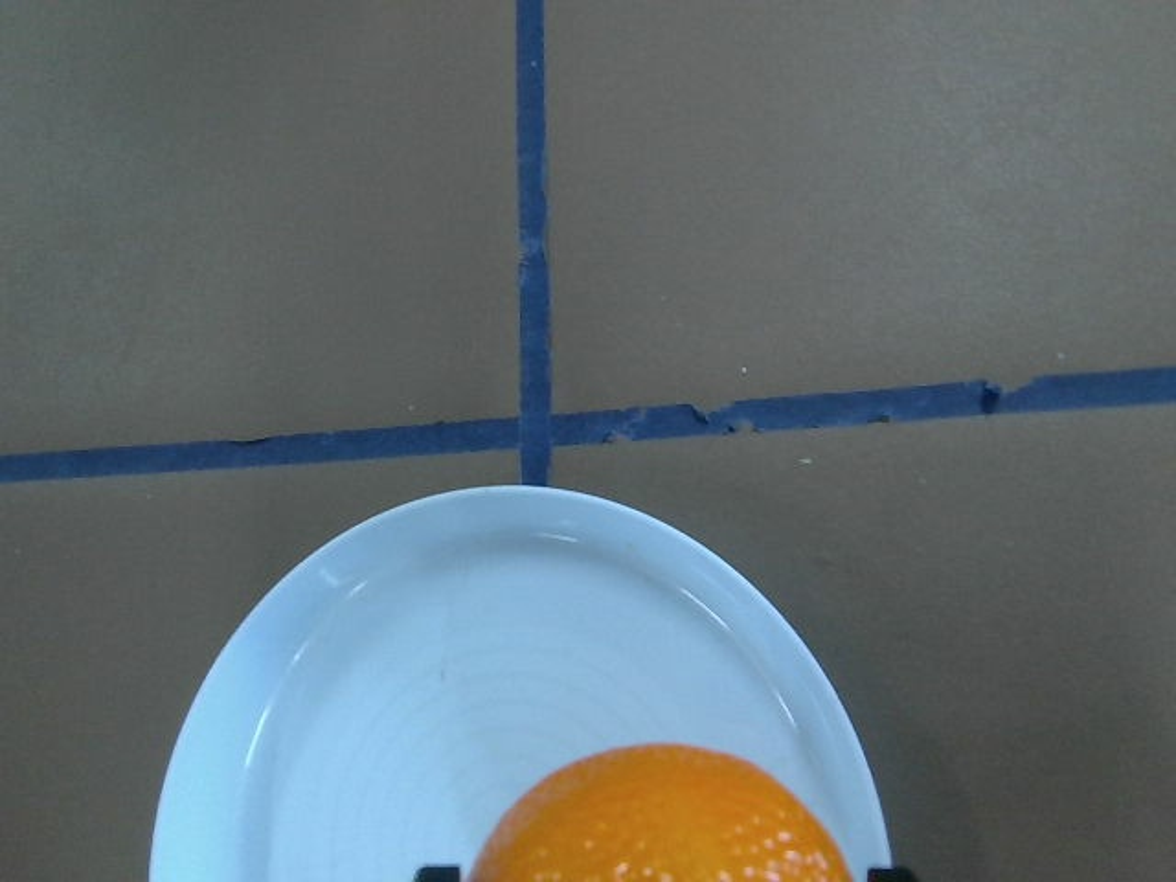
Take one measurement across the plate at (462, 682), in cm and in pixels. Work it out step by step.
Actual span ≈ 16.9 cm
Edges: (203, 686), (828, 681)
Span in the image = √((828 - 203)² + (686 - 681)²) = 625 px
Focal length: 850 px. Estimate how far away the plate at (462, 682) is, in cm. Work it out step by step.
Depth = focal length × actual span / span in the image = 850 × 16.9 / 625 = 23.0 cm
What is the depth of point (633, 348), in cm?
25.6
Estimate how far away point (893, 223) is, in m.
0.248
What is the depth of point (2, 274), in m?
0.318
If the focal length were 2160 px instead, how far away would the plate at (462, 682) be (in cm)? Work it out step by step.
Depth = focal length × actual span / span in the image = 2160 × 16.9 / 625 = 58.4 cm
